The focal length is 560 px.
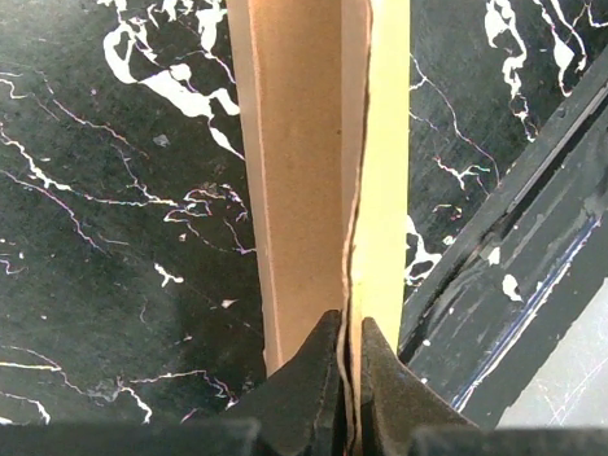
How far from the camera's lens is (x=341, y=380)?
4.00 inches

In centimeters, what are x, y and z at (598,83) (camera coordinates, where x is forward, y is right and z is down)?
(36.1, 19.7, -9.7)

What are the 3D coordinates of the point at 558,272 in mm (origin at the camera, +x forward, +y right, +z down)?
(398, 189, 33)

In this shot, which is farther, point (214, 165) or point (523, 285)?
point (523, 285)

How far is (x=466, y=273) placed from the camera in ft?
1.184

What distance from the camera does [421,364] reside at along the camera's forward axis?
0.366 metres

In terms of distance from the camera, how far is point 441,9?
29.3 centimetres

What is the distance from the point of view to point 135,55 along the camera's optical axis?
23.9 centimetres

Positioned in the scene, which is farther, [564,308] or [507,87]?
[564,308]

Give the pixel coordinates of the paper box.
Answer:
(305, 136)

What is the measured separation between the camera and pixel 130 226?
0.844ft

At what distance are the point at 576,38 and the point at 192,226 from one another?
0.261 metres

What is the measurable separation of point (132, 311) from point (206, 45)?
0.125 meters

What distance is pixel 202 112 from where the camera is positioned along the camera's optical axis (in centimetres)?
25.7

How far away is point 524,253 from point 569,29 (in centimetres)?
14.7

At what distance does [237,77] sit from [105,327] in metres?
0.128

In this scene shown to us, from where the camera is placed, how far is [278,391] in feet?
0.296

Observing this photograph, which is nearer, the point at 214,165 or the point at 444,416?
the point at 444,416
